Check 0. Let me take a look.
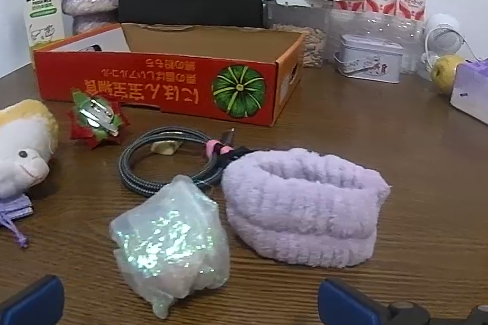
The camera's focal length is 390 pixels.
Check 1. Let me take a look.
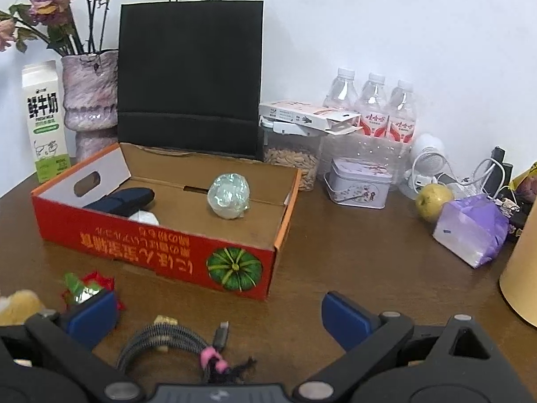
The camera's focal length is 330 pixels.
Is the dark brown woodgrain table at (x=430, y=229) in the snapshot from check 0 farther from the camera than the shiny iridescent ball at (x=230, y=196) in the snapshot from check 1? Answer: No
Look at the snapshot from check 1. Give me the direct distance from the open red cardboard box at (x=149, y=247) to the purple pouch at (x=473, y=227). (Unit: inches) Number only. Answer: 18.2
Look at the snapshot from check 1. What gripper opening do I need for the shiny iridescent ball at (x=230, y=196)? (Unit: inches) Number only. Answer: 2.4
